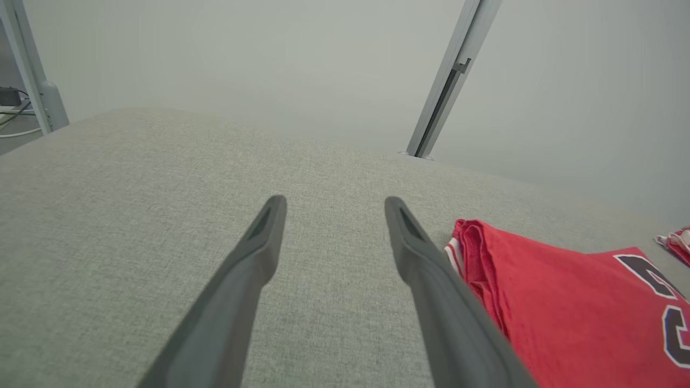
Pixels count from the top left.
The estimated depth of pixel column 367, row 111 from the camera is 69 centimeters.
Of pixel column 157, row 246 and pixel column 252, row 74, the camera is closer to pixel column 157, row 246.
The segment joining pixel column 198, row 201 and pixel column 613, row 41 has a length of 89 centimeters.
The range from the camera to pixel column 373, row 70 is 63 centimeters.
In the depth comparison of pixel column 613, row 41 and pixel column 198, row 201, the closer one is pixel column 198, row 201.
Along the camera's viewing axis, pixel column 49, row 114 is 72 centimeters out.
